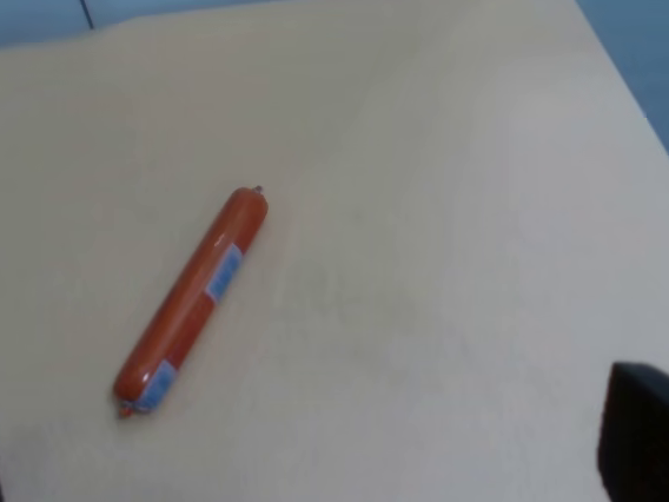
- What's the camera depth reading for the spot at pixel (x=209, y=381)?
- roughly 0.415 metres
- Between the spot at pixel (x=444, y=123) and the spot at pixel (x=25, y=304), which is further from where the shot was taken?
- the spot at pixel (x=444, y=123)
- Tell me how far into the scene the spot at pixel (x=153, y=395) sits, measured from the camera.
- roughly 0.395 metres
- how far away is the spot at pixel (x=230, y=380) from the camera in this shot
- roughly 0.415 metres
